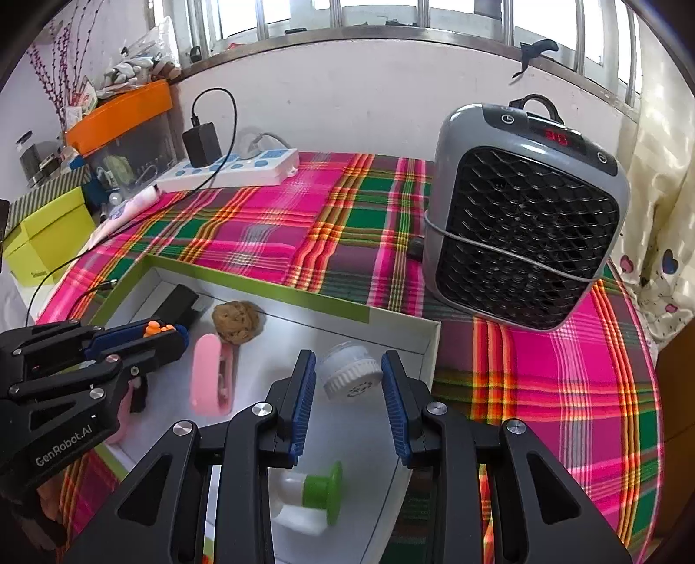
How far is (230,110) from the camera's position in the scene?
1.328 ft

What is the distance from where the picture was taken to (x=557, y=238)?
10.0cm

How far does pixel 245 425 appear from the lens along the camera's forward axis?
6.9cm

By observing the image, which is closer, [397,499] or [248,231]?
[397,499]

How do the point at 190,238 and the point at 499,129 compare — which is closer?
the point at 499,129

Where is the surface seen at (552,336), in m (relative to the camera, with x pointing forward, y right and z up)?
(0.153, 0.153, -0.034)

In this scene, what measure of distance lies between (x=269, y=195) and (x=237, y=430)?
0.285 metres

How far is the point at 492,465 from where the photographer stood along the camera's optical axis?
0.062 m

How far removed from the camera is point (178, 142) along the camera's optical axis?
460 mm

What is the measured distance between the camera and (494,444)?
0.063 meters

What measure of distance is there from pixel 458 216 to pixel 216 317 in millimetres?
148

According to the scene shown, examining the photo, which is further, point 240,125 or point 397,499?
point 240,125

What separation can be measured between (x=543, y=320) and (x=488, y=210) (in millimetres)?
80

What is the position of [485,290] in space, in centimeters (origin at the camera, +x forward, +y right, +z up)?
(14.1, 8.1, 0.0)

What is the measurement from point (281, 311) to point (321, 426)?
0.076m

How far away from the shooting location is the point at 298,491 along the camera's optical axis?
87 mm

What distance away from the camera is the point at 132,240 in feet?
0.883

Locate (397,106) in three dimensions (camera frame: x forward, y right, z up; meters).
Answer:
(0.351, 0.083, 0.298)

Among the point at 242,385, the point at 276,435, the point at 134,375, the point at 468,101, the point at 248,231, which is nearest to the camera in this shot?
the point at 276,435

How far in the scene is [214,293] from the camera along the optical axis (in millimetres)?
182

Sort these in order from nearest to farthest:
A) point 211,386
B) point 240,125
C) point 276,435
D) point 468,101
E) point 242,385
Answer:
point 276,435
point 211,386
point 242,385
point 468,101
point 240,125

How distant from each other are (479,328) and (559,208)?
3.79 inches

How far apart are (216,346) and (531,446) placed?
152 millimetres
